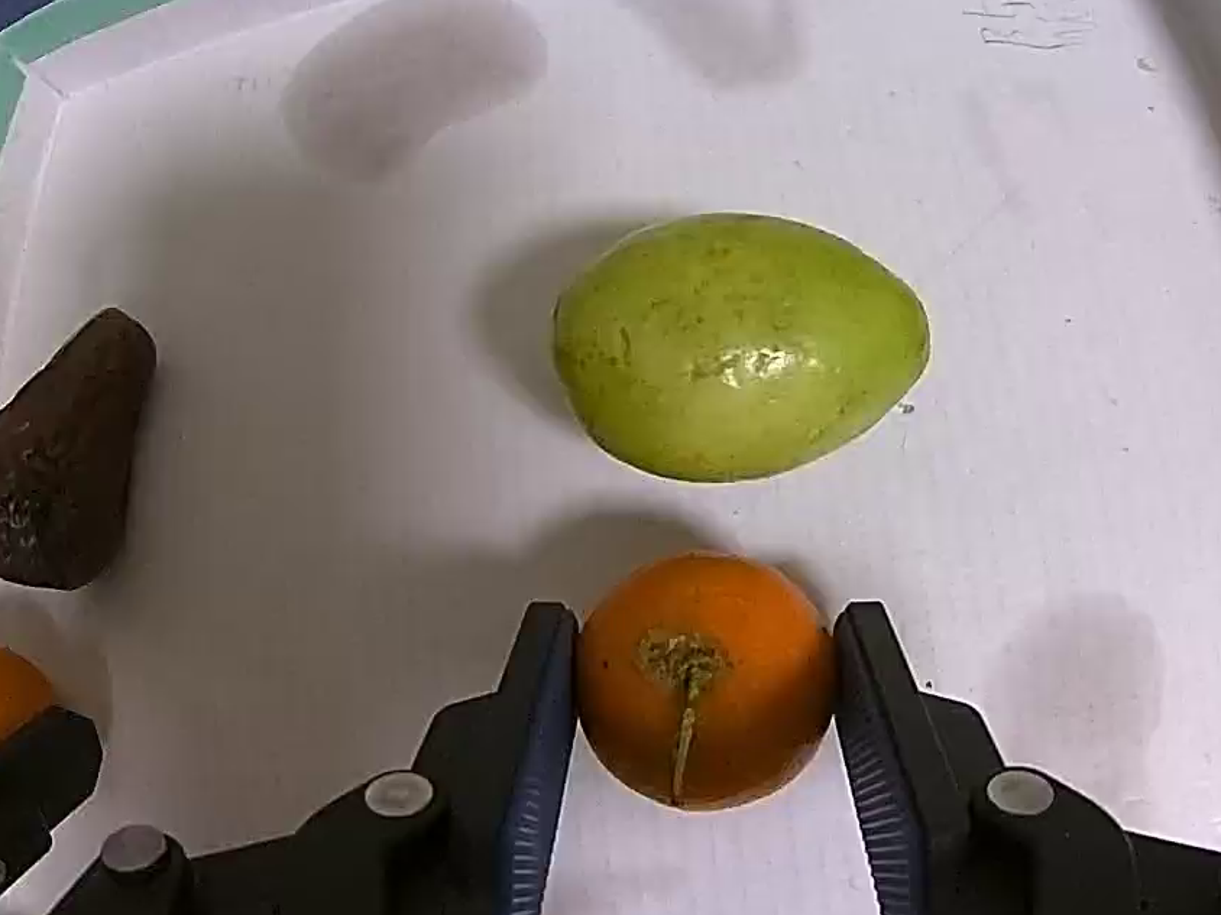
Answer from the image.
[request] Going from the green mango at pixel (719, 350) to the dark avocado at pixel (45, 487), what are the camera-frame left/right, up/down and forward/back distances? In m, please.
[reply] 0.117 to the left, then 0.022 down, then 0.012 forward
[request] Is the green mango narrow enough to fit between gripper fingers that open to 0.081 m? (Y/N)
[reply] Y
